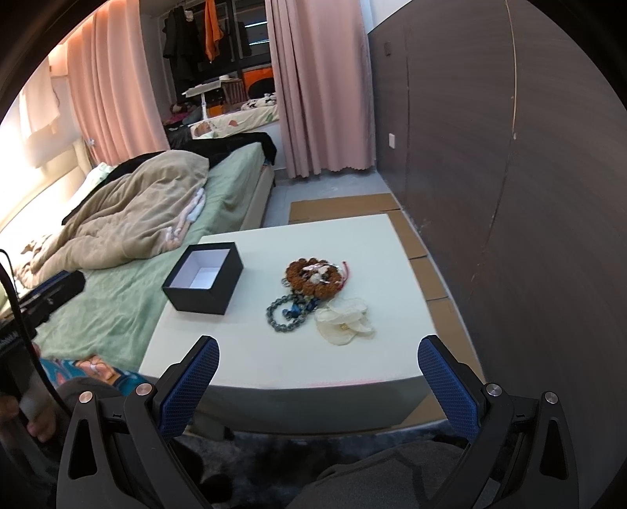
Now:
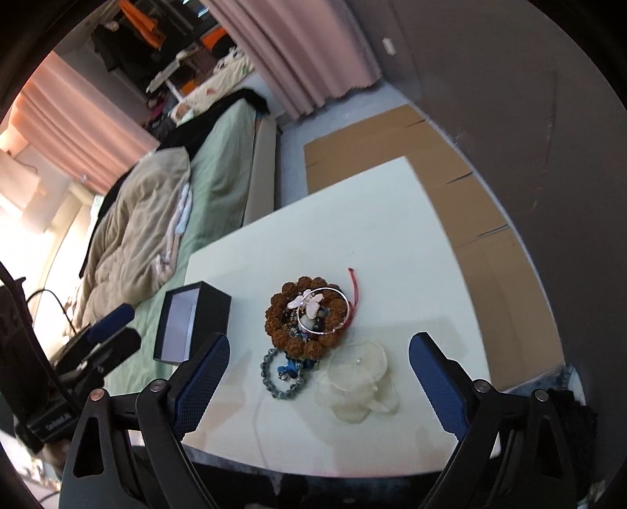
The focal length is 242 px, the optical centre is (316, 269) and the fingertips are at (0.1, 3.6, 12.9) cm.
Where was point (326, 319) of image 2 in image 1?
[330, 278]
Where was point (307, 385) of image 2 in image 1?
[304, 322]
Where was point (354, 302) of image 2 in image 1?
[346, 278]
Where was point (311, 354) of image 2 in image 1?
[320, 292]
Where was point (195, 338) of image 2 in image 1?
[219, 278]
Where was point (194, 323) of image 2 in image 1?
[221, 268]
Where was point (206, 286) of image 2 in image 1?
[235, 248]
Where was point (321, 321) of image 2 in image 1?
[327, 278]
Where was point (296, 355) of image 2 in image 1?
[309, 292]
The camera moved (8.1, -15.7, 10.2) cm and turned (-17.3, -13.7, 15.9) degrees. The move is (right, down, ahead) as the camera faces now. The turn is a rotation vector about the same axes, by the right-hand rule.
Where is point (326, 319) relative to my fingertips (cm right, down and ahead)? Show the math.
In image 1: (330, 278)
Lens distortion: small
With the camera's turn undone = (330, 278) rotated by (17.3, 13.7, -15.9) degrees = (383, 190)
Disparity in y = 190 − 319 = -129 px
Pixels from centre = 190 − 269 = -79 px
Depth = (focal length × move down − pixels from centre × move ahead) / disparity = (242 × (-15.7) − (-79) × 10.2) / (-129) = (-3799.4 − (-805.8)) / (-129) = -2993.6 / (-129) = 23.2 cm
Right of the camera = (x − centre x) × depth / focal length = (326 − 316) × 23.2 / 242 = 1.0 cm
Down from the camera = (y − centre y) × depth / focal length = (319 − 269) × 23.2 / 242 = 4.8 cm
From the fingertips = (right, down, depth) − fingertips = (1.0, 4.8, 23.2) − (0.1, 3.6, 12.9) = (0.9, 1.2, 10.3) cm
Between the fingers? no
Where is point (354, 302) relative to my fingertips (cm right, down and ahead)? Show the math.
In image 1: (346, 278)
Lens distortion: small
With the camera's turn undone = (346, 278) rotated by (17.3, 13.7, -15.9) degrees = (401, 184)
Disparity in y = 184 − 302 = -118 px
Pixels from centre = 184 − 269 = -85 px
Depth = (focal length × move down − pixels from centre × move ahead) / disparity = (242 × (-15.7) − (-85) × 10.2) / (-118) = (-3799.4 − (-867)) / (-118) = -2932.4 / (-118) = 24.9 cm
Right of the camera = (x − centre x) × depth / focal length = (354 − 316) × 24.9 / 242 = 3.9 cm
Down from the camera = (y − centre y) × depth / focal length = (302 − 269) × 24.9 / 242 = 3.4 cm
From the fingertips = (right, down, depth) − fingertips = (3.9, 3.4, 24.9) − (0.1, 3.6, 12.9) = (3.8, -0.2, 12.0) cm
Between the fingers? no
